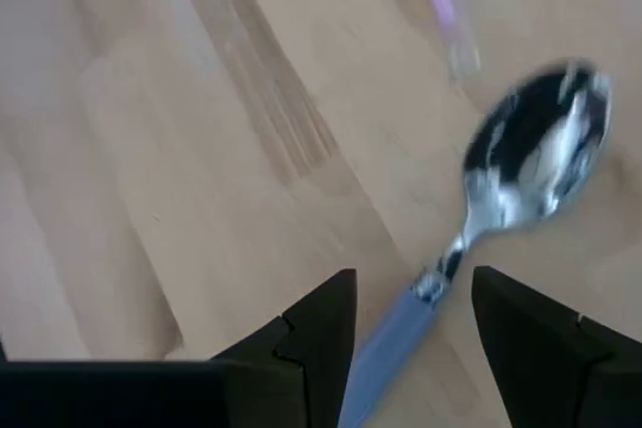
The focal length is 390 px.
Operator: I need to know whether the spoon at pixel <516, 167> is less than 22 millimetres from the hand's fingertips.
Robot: Nope
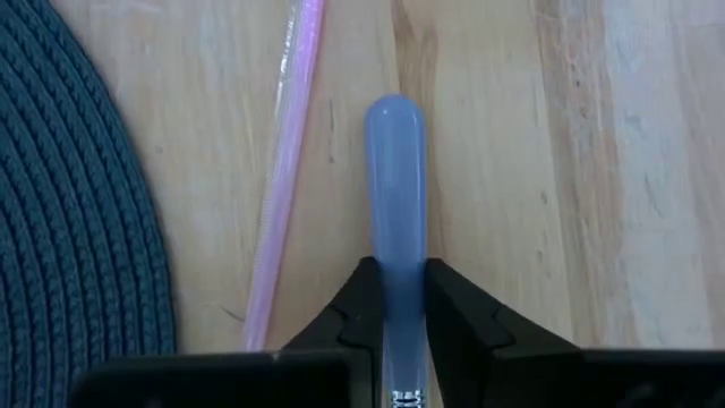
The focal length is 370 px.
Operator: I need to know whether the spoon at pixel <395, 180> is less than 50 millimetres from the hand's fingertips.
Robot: Yep
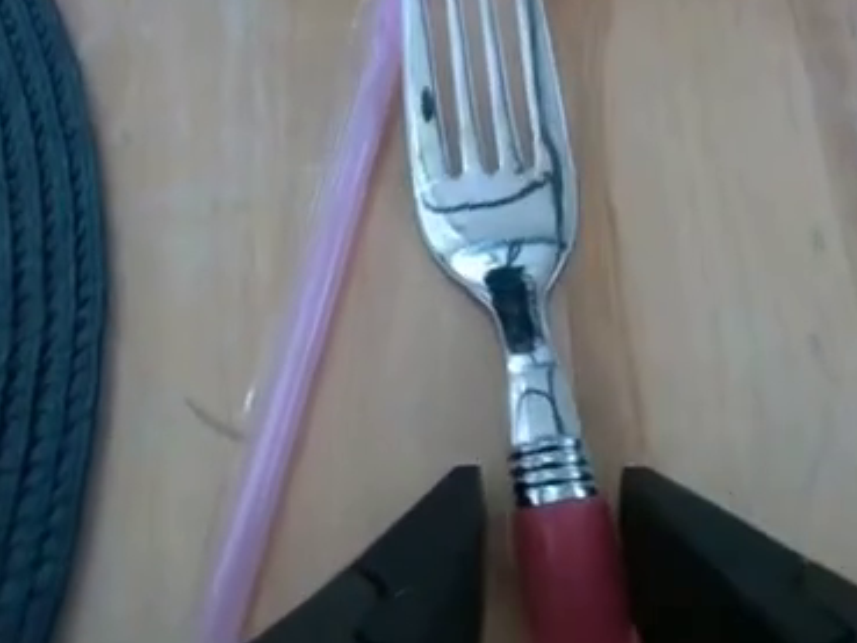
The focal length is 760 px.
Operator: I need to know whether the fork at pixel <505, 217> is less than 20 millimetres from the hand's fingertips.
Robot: Nope
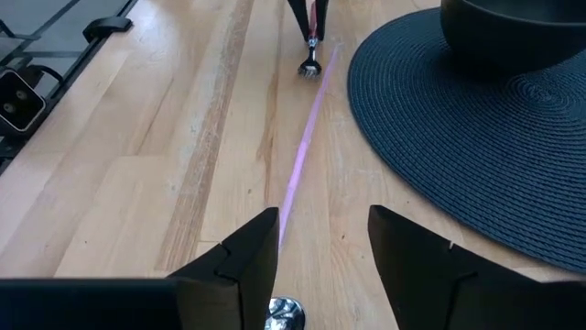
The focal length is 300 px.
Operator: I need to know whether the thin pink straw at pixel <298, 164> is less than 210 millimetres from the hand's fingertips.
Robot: Yep
